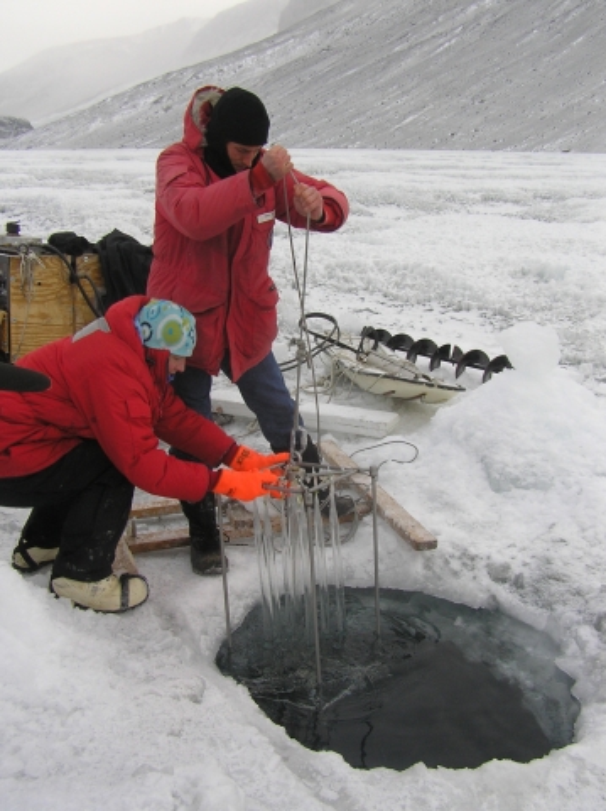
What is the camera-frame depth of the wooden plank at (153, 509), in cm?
340.0
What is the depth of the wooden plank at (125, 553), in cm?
292.2
